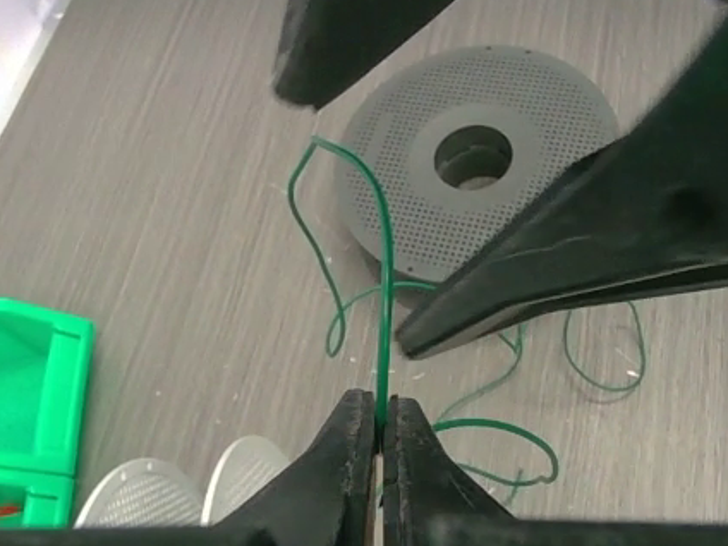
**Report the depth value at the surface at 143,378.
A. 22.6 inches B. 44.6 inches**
A. 22.6 inches

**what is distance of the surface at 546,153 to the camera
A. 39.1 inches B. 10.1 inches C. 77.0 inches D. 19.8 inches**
D. 19.8 inches

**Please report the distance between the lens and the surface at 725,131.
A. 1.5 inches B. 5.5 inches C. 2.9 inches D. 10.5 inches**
C. 2.9 inches

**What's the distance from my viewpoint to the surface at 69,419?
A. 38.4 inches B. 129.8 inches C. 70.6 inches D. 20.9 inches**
D. 20.9 inches

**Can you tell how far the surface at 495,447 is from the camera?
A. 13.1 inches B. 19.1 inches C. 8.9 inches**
B. 19.1 inches

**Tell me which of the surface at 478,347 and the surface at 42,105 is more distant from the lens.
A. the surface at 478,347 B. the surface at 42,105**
B. the surface at 42,105

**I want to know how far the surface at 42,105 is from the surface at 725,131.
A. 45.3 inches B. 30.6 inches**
B. 30.6 inches

